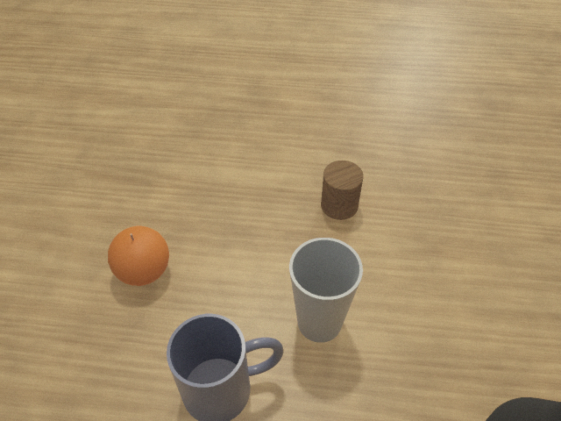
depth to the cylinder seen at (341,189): 67 cm
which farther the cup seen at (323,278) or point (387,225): point (387,225)
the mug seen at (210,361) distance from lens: 59 cm
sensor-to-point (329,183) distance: 67 cm
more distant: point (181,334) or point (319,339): point (319,339)
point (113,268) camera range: 62 cm
